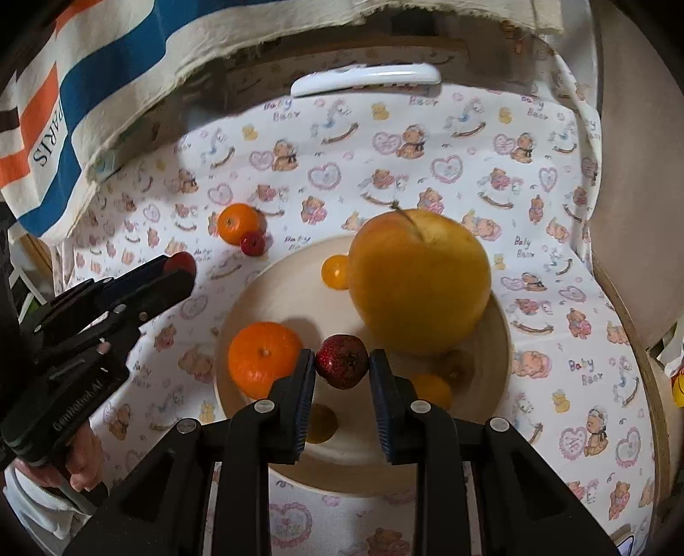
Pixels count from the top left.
Query: Check whether the distance from the camera to the bench cloth at pixel 384,141 is below 32 centimetres. (Y/N)
Result: Y
Query: At what distance from the camera does the speckled red fruit at pixel 342,360 appear, in cm? Roughly is fine. Don't use digits.
Result: twelve centimetres
Query: Which is nearest the camera out of the big yellow fruit at pixel 421,280 and the spot at 238,206?
Result: the big yellow fruit at pixel 421,280
Query: the spot at 134,223 vs the spot at 382,311, which is further away
Result: the spot at 134,223
Query: Estimate the distance between the camera and the spot at 365,84. (in cm) Roughly is fine. Don't use digits.
Result: eighteen centimetres
Query: As seen in the photo, which lies farther from the camera: the spot at 362,131 or the spot at 400,256?
Result: the spot at 362,131
Query: How far is the bench cloth at pixel 384,141 to the spot at 365,84, in cm? Roughly is fine. Don't use digits.
Result: six centimetres
